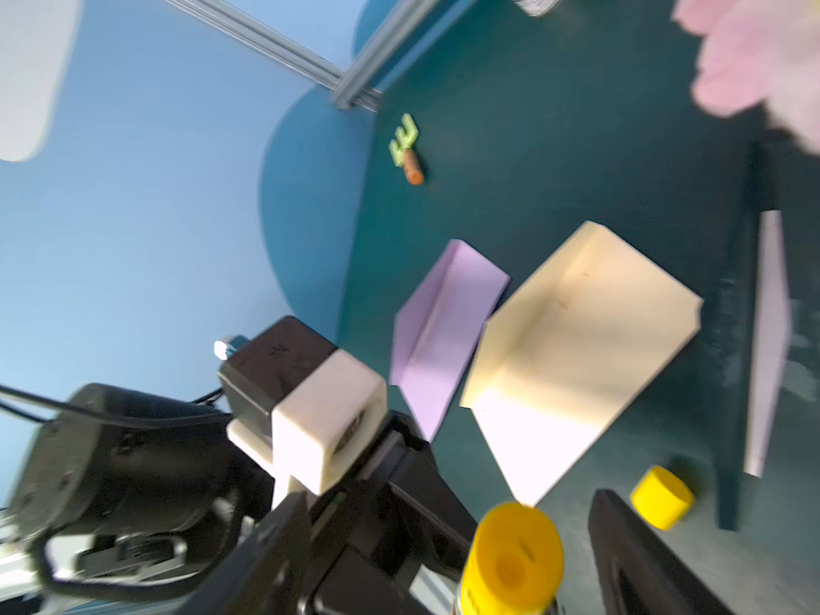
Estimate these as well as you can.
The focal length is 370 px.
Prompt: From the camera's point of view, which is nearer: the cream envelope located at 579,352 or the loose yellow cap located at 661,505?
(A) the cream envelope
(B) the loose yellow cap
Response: B

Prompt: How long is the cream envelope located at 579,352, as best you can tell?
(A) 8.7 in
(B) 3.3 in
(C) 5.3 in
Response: A

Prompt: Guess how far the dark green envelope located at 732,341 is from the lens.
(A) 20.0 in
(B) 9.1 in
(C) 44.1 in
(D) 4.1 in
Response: B

